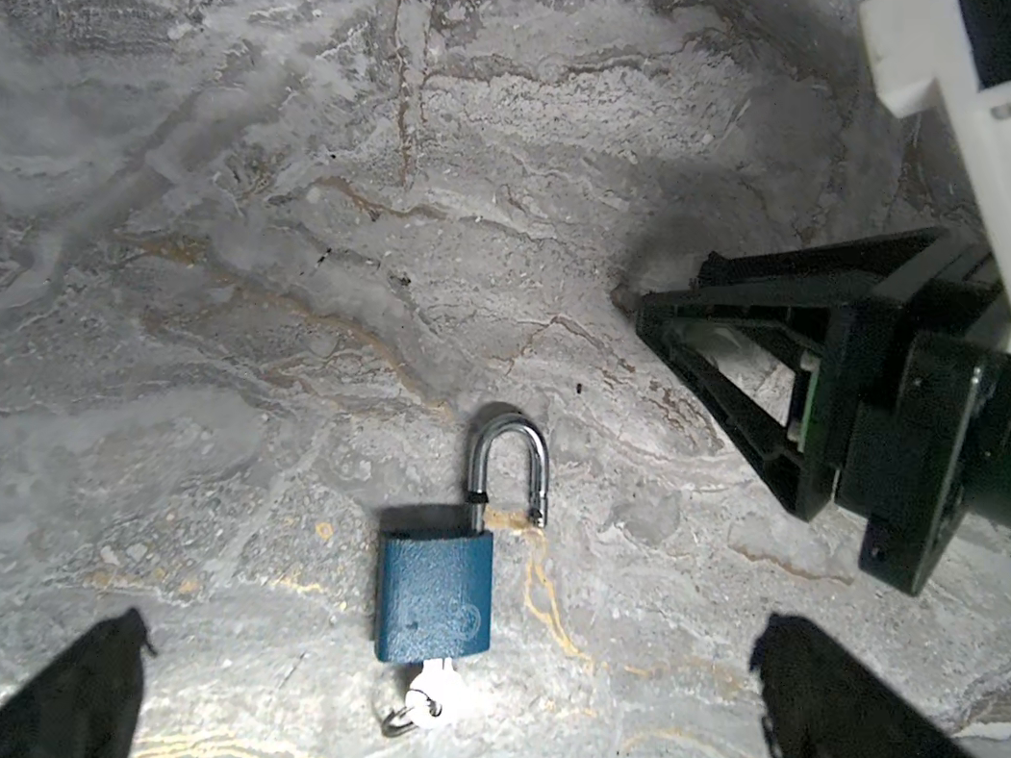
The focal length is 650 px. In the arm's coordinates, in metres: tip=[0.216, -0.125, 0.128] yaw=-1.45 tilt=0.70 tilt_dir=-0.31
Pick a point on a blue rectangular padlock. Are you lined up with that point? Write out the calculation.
Blue rectangular padlock: pixel (437, 569)
Where the gripper would land if it went straight down: (324, 526)
Error right in the image: about 0.033 m
Error up in the image: about -0.012 m
Image right, in the arm's axes = (cos(yaw), sin(yaw)) = (cos(-1.45), sin(-1.45)) = (0.121, -0.993)
Image up, in the arm's axes = (-sin(yaw), cos(yaw)) = (0.993, 0.121)
Move = error right * image right + error up * image up = 0.033 * (0.121, -0.993) + (-0.012) * (0.993, 0.121) = (-0.008, -0.034) m
Goal = tip + move = (0.216, -0.125) + (-0.008, -0.034) = (0.208, -0.159) m
Distance to move = sqrt((-0.008)^2 + (-0.034)^2) = 0.035 m
Lined up (within 0.02 m)? 0.035 >= 0.02, so no
